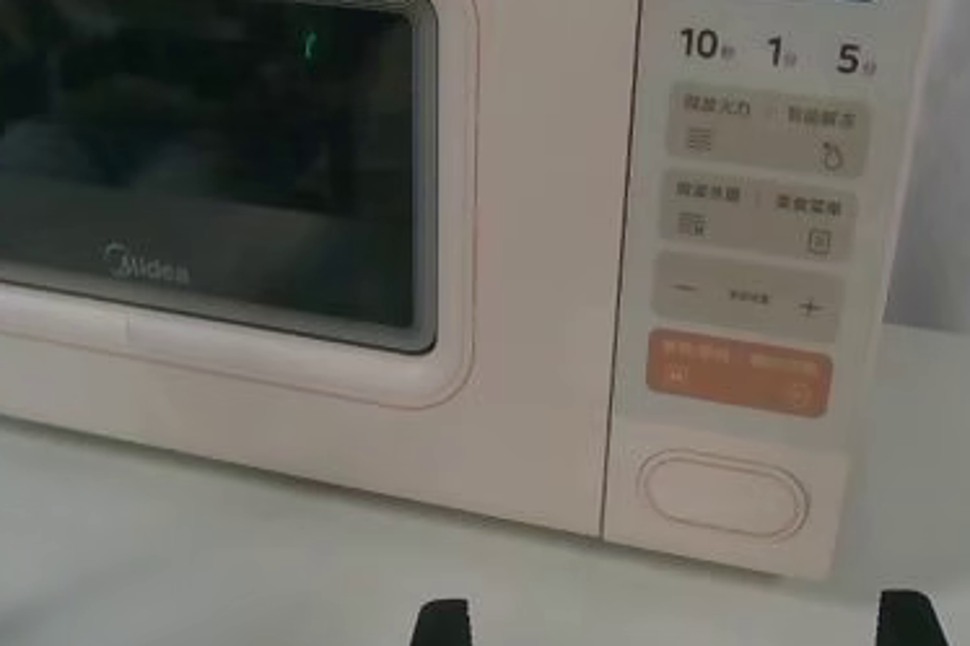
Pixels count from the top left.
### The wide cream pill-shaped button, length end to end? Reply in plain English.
5.8 centimetres.

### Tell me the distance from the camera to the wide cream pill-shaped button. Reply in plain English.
Roughly 34.6 centimetres.

